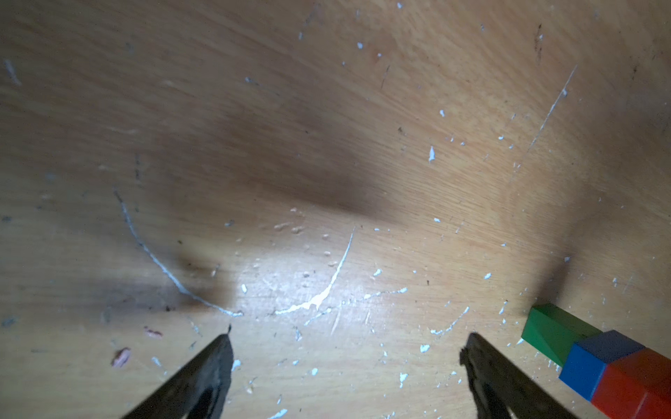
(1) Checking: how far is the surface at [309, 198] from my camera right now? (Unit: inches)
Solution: 4.5 in
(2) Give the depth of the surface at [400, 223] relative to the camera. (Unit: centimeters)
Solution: 13.8 cm
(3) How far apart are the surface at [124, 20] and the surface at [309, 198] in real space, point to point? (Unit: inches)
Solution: 3.3 in
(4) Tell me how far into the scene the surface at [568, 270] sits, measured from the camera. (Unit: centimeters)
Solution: 22.5 cm
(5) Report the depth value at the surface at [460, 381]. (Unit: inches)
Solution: 8.1 in
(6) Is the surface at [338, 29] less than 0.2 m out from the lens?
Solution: yes
